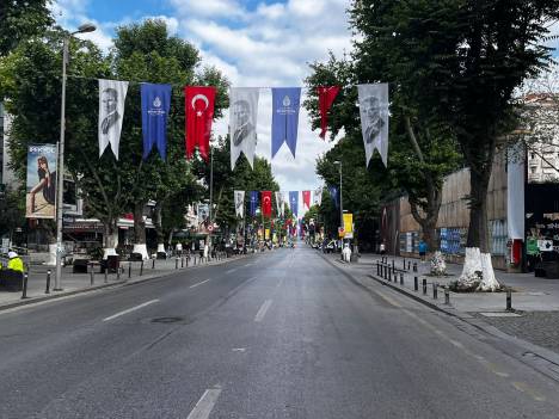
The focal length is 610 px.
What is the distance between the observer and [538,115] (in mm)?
32030

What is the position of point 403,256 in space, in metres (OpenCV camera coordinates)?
(13.74, 5.18, 68.41)

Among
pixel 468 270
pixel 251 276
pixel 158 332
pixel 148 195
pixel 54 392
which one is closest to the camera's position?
pixel 54 392

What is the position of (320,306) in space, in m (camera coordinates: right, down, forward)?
(1.12, 2.64, 16.69)

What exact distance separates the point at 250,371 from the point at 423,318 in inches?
306

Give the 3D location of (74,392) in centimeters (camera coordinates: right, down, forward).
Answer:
(-230, 205, 680)

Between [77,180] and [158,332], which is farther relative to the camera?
[77,180]

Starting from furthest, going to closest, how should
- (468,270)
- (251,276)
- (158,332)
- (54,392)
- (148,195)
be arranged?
1. (148,195)
2. (251,276)
3. (468,270)
4. (158,332)
5. (54,392)

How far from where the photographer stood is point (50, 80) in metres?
32.1

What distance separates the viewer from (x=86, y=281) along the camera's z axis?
86.8ft

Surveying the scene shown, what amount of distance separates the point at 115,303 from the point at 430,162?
18011 millimetres

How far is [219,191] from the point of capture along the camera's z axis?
7079 centimetres

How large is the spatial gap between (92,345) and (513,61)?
16.3 m

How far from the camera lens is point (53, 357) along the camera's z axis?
29.3 ft

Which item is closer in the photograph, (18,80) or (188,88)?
(188,88)

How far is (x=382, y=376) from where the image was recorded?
7928mm

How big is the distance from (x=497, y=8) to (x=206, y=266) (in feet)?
95.1

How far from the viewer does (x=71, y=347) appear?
31.9 feet

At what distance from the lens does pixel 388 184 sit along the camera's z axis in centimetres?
3152

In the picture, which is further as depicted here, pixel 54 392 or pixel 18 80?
pixel 18 80

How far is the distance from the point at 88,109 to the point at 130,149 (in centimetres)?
322

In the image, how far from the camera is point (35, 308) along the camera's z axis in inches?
634

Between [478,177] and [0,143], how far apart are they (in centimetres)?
4920
